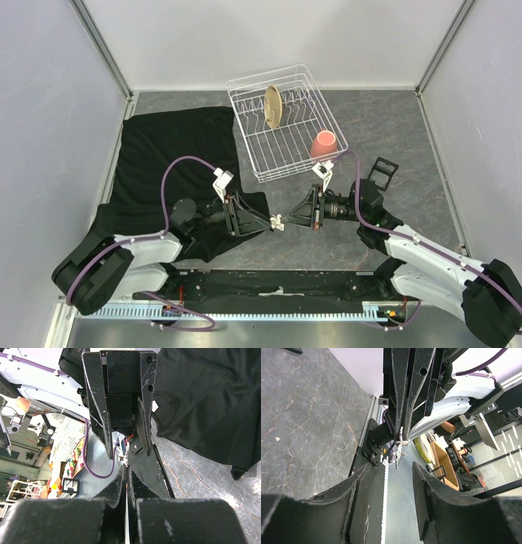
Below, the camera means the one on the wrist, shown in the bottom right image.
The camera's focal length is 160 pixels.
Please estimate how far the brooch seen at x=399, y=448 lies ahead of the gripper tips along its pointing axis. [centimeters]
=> about 1.4 cm
